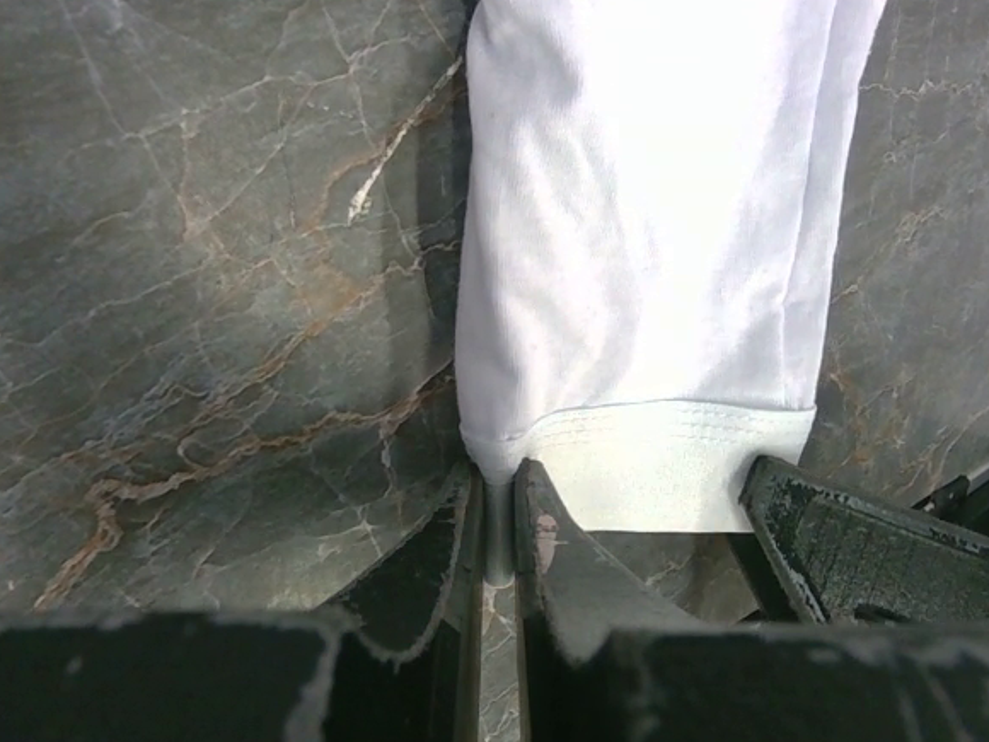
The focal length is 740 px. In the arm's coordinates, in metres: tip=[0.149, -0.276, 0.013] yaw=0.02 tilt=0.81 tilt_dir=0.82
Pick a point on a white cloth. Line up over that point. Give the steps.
White cloth: pixel (664, 86)
Where the gripper would land: (481, 468)
Gap right in the image ~ 0.032 m
Gap up in the image ~ 0.074 m
Image right, in the arm's axes = (cos(yaw), sin(yaw)) = (cos(0.02), sin(0.02)) = (1.000, 0.020)
Image up, in the arm's axes = (-sin(yaw), cos(yaw)) = (-0.020, 1.000)
Move = gap right * image right + gap up * image up = 0.032 * (1.000, 0.020) + 0.074 * (-0.020, 1.000) = (0.031, 0.075) m
Goal = tip + move = (0.149, -0.276) + (0.031, 0.075) = (0.180, -0.201) m
Length of the move = sqrt(0.031**2 + 0.075**2) = 0.081 m
Lined up to begin with (within 0.02 m)? 0.081 >= 0.02, so no
